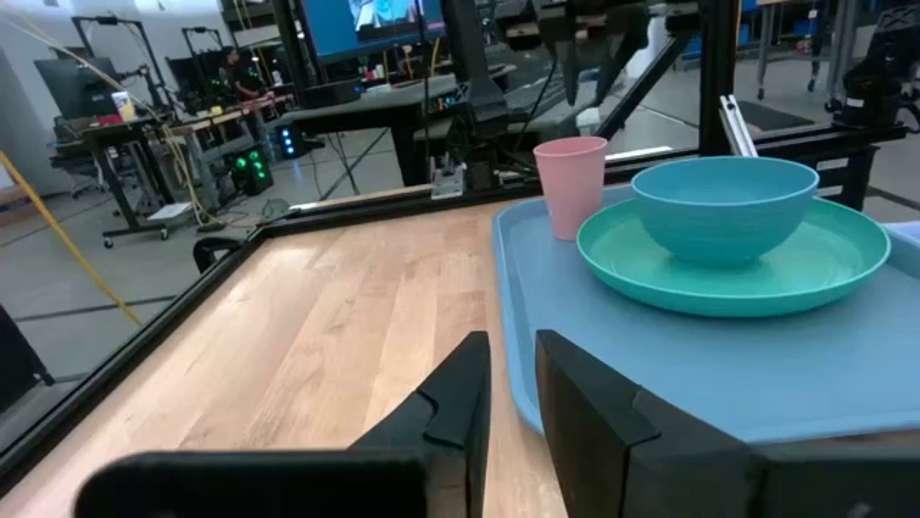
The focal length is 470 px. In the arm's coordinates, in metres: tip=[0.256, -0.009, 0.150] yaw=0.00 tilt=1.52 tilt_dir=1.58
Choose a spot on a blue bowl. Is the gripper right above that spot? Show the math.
Blue bowl: pixel (755, 207)
Spot straight below the gripper: below the picture
Gap right in the picture ≈ 0.199 m
Gap up in the picture ≈ 0.245 m
Picture right, in the arm's axes = (cos(yaw), sin(yaw)) = (cos(0.00), sin(0.00)) = (1.000, 0.000)
Picture up, in the arm's axes = (-sin(yaw), cos(yaw)) = (0.000, 1.000)
Move = gap right × picture right + gap up × picture up = 0.199 × (1.000, 0.000) + 0.245 × (0.000, 1.000) = (0.199, 0.245) m
New position = tip + move = (0.256, -0.009) + (0.199, 0.245) = (0.455, 0.236) m
Length of the move = √(0.199² + 0.245²) = 0.316 m
Lined up (within 0.02 m)? 0.316 ≥ 0.02, so no
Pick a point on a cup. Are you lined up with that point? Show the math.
Cup: pixel (569, 157)
Spot straight below the gripper: below the picture
Gap right in the picture ≈ 0.096 m
Gap up in the picture ≈ 0.422 m
Picture right, in the arm's axes = (cos(yaw), sin(yaw)) = (cos(0.00), sin(0.00)) = (1.000, 0.000)
Picture up, in the arm's axes = (-sin(yaw), cos(yaw)) = (0.000, 1.000)
Move = gap right × picture right + gap up × picture up = 0.096 × (1.000, 0.000) + 0.422 × (0.000, 1.000) = (0.096, 0.422) m
New position = tip + move = (0.256, -0.009) + (0.096, 0.422) = (0.352, 0.413) m
Length of the move = √(0.096² + 0.422²) = 0.433 m
Lined up (within 0.02 m)? 0.433 ≥ 0.02, so no
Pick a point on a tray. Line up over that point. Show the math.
Tray: pixel (807, 374)
Spot straight below the gripper: below the picture
Gap right in the picture ≈ 0.192 m
Gap up in the picture ≈ 0.158 m
Picture right, in the arm's axes = (cos(yaw), sin(yaw)) = (cos(0.00), sin(0.00)) = (1.000, 0.000)
Picture up, in the arm's axes = (-sin(yaw), cos(yaw)) = (0.000, 1.000)
Move = gap right × picture right + gap up × picture up = 0.192 × (1.000, 0.000) + 0.158 × (0.000, 1.000) = (0.192, 0.158) m
New position = tip + move = (0.256, -0.009) + (0.192, 0.158) = (0.448, 0.149) m
Length of the move = √(0.192² + 0.158²) = 0.249 m
Lined up already (within 0.02 m)? 0.249 ≥ 0.02, so no
